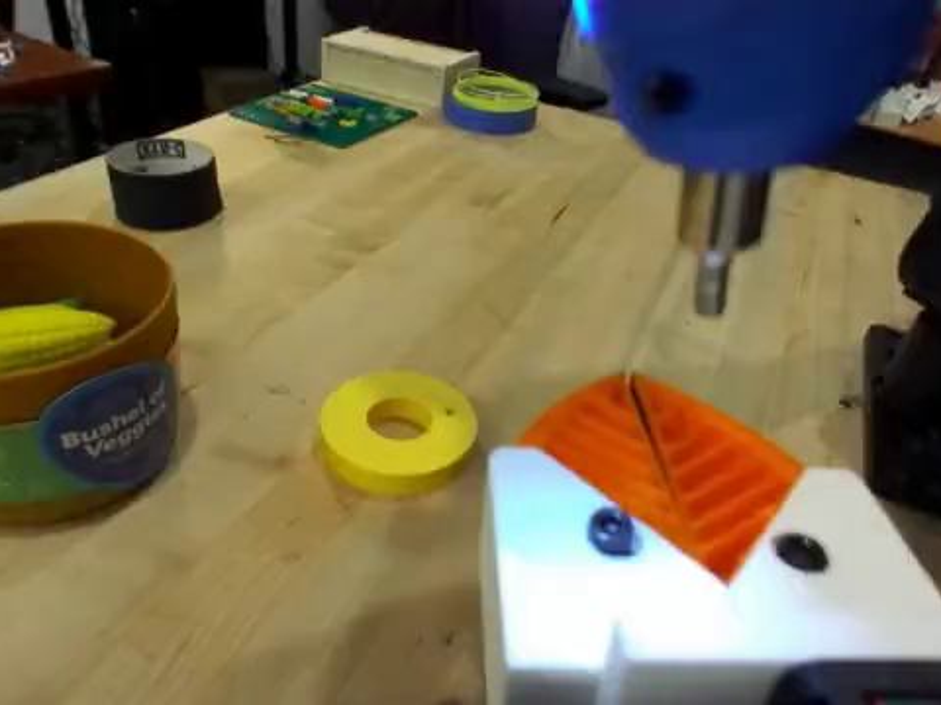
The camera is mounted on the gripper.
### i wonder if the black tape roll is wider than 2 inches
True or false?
True

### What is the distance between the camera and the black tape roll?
About 22.2 inches

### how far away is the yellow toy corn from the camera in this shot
About 13.4 inches

